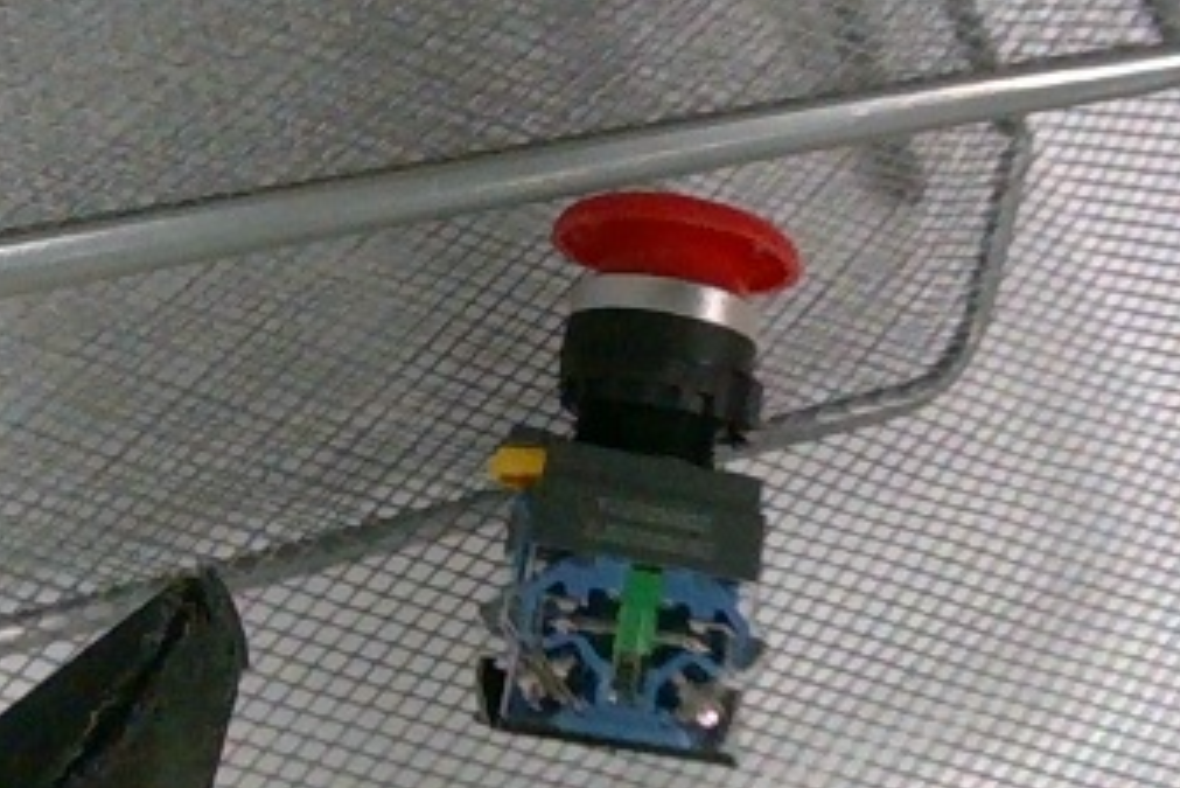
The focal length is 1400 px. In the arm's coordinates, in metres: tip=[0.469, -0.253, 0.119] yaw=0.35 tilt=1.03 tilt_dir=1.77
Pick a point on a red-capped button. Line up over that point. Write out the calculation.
Red-capped button: at (639, 232)
Spot straight below the gripper: (551, 770)
Gap right in the image ~ 0.006 m
Gap up in the image ~ 0.068 m
Image right, in the arm's axes = (cos(yaw), sin(yaw)) = (cos(0.35), sin(0.35)) = (0.939, 0.343)
Image up, in the arm's axes = (-sin(yaw), cos(yaw)) = (-0.343, 0.939)
Move = gap right * image right + gap up * image up = 0.006 * (0.939, 0.343) + 0.068 * (-0.343, 0.939) = (-0.018, 0.066) m
New position = tip + move = (0.469, -0.253) + (-0.018, 0.066) = (0.451, -0.187) m
Length of the move = sqrt((-0.018)**2 + 0.066**2) = 0.068 m
Lined up before moving (within 0.02 m)? 0.068 >= 0.02, so no
